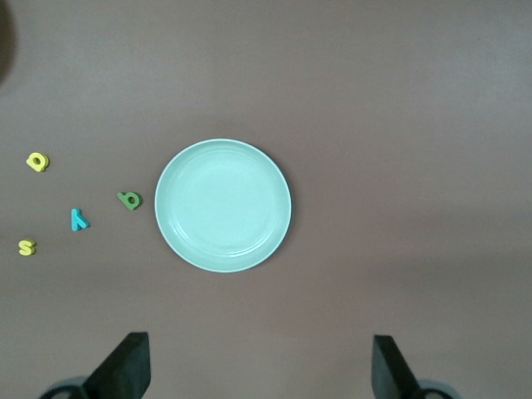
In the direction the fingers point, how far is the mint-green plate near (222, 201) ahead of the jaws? 16.3 inches
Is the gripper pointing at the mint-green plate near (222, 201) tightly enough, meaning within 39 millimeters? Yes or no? No
